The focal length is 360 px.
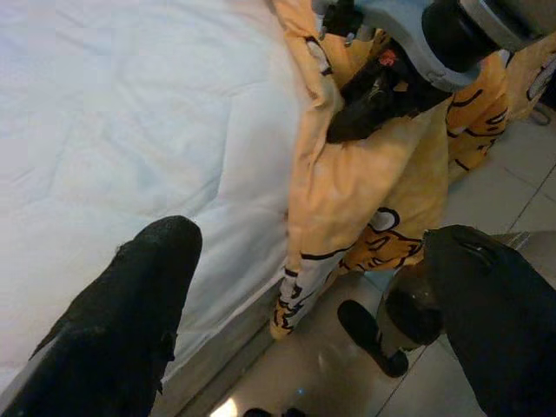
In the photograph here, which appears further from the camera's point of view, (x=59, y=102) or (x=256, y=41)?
(x=256, y=41)

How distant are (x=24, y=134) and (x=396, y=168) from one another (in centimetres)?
28.8

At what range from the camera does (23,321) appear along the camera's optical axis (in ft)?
0.692

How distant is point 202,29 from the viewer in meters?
0.307

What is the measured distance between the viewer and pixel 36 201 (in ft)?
0.767

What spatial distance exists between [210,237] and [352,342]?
623mm

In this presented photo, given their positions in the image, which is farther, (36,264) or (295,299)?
(295,299)

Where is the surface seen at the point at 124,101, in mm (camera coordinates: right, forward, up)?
(-121, 272, 83)

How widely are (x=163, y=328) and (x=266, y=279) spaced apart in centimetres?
24.1

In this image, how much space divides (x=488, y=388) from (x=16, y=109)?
12.84 inches

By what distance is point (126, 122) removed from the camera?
264 millimetres

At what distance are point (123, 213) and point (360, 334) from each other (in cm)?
64.8

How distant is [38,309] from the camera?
0.703ft

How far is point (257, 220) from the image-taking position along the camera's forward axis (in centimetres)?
27.9

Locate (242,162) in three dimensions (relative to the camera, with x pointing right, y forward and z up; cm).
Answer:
(-3.0, 27.3, 3.6)

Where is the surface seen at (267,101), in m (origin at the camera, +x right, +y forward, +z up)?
(-0.012, 0.285, 0.087)

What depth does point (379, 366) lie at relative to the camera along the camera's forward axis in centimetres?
76.3

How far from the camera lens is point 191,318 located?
267mm

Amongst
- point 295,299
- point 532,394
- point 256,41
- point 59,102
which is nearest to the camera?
point 532,394

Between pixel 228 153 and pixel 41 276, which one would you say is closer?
pixel 41 276

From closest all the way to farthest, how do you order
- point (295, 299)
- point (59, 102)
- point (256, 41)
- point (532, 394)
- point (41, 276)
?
1. point (532, 394)
2. point (41, 276)
3. point (59, 102)
4. point (256, 41)
5. point (295, 299)

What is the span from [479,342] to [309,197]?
8.69 inches

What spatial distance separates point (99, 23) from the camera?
1.003ft
